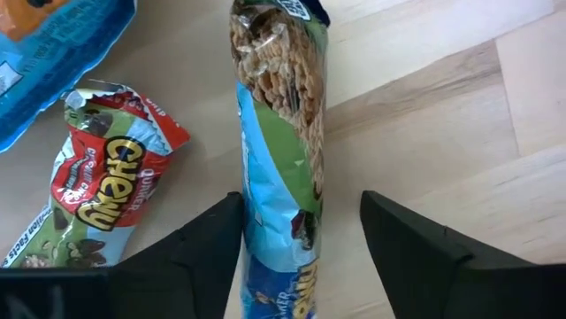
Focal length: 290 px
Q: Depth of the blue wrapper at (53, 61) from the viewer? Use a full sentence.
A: From the look of it, the blue wrapper at (53, 61) is 7.9 centimeters from the camera.
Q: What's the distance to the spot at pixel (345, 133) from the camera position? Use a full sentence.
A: The distance between the lens and the spot at pixel (345, 133) is 9.9 centimeters.
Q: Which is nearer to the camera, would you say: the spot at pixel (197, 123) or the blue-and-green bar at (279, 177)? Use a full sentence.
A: Of the spot at pixel (197, 123) and the blue-and-green bar at (279, 177), the one in front from the camera's view is the blue-and-green bar at (279, 177).
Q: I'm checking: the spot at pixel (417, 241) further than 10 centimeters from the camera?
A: Nope
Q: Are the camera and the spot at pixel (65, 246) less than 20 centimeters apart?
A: Yep
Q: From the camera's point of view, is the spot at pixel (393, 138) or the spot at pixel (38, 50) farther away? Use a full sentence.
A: Measured from the camera, the farther of the spot at pixel (38, 50) and the spot at pixel (393, 138) is the spot at pixel (393, 138).
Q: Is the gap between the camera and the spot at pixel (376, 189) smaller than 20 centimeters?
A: Yep
